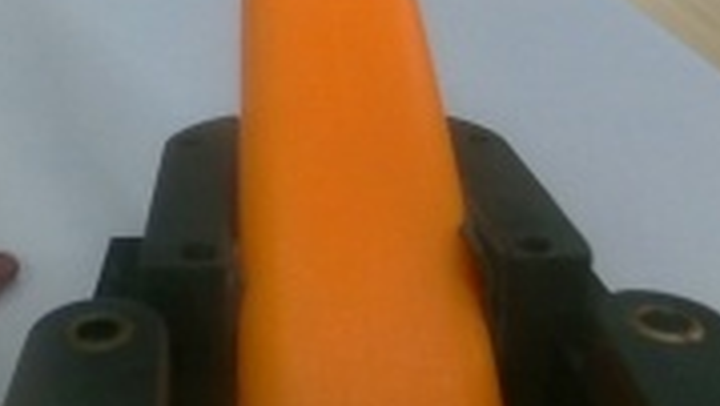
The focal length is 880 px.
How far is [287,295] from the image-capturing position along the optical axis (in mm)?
76

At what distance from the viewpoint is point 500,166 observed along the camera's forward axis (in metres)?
0.093

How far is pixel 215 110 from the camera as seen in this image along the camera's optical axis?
19.7 centimetres

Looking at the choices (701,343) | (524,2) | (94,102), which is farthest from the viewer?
(524,2)

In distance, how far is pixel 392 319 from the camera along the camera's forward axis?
0.242 ft

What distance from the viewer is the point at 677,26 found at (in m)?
0.294

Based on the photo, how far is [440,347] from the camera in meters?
0.073

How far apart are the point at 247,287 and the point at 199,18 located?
0.151 meters

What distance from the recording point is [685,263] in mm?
202

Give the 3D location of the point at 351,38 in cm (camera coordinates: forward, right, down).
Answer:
(8.3, -0.1, -1.6)

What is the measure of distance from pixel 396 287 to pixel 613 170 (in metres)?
0.152

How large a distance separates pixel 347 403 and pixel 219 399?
0.013 m

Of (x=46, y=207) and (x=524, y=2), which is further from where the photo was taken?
(x=524, y=2)

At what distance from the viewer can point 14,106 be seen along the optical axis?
0.184 meters

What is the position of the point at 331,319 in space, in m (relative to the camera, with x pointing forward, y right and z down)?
(0.074, -0.003, 0.010)

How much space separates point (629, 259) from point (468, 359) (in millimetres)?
136

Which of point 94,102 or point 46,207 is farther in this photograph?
point 94,102

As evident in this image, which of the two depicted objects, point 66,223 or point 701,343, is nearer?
point 701,343

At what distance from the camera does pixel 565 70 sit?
0.236m

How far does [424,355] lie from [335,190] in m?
0.016

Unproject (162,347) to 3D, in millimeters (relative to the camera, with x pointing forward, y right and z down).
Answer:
(68, -15, 11)

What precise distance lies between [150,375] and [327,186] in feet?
0.078

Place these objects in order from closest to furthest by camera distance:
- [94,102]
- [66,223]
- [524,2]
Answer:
[66,223]
[94,102]
[524,2]
